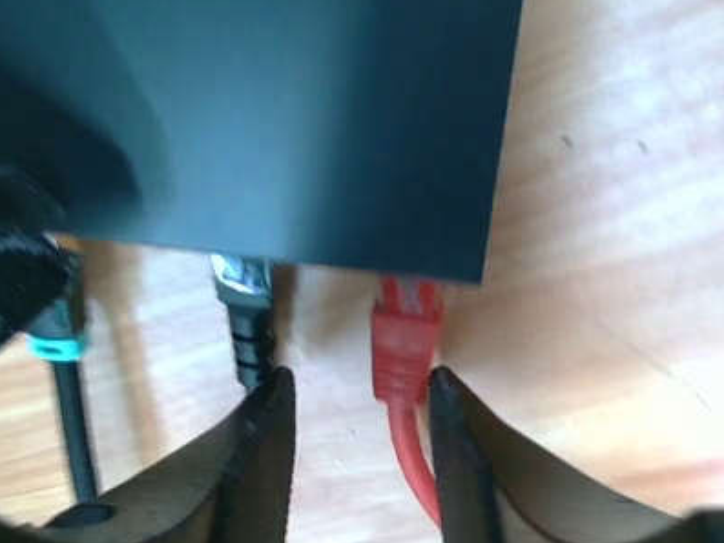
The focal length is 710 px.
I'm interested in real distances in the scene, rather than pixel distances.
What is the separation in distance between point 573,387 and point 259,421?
7.3 cm

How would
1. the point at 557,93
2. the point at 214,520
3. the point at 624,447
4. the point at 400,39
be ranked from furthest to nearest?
the point at 624,447, the point at 557,93, the point at 400,39, the point at 214,520

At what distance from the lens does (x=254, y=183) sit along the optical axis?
0.113 meters

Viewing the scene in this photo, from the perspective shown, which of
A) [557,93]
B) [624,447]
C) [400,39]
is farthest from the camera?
[624,447]

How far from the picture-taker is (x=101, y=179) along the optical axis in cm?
11.7

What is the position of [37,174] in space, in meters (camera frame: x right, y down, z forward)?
(-0.054, -0.016, 0.118)

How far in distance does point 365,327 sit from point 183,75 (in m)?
0.067

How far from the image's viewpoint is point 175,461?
0.095 m

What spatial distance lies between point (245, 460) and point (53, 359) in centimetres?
7.5

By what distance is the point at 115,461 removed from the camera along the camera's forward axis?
0.184 metres

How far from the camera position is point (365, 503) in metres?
0.175

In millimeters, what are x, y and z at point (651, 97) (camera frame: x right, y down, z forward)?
(50, -30, 122)

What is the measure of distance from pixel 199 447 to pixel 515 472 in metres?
0.044

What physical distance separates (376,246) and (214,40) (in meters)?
0.040

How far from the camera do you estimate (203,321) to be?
0.159 meters

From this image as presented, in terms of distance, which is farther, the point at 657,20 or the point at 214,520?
the point at 657,20

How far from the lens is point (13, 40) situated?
0.355 ft

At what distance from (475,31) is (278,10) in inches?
1.09

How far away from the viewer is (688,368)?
14.4 centimetres

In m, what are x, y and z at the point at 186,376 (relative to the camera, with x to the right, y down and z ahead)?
(-0.041, 0.025, 0.166)

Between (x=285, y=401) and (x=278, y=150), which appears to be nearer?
(x=278, y=150)

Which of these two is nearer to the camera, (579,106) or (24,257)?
(24,257)

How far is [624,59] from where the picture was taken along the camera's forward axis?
0.120m
